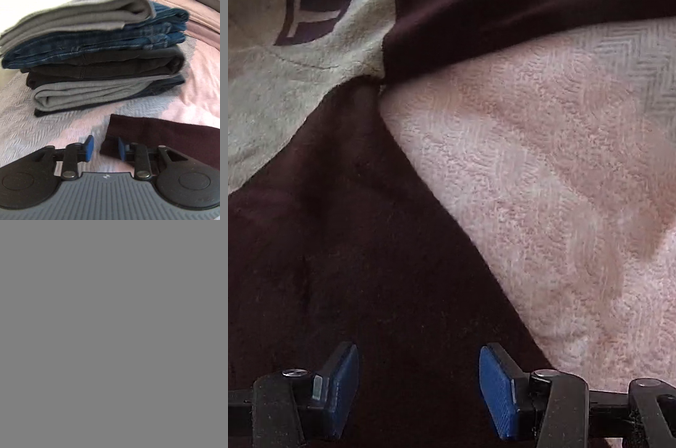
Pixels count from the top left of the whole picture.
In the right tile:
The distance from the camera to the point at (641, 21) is 22.9 centimeters.
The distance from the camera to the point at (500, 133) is 22.8 centimeters.
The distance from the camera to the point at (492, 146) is 22.4 centimeters.
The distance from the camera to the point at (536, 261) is 19.9 centimeters.
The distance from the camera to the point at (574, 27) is 23.5 centimeters.
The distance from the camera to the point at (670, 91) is 21.6 centimeters.
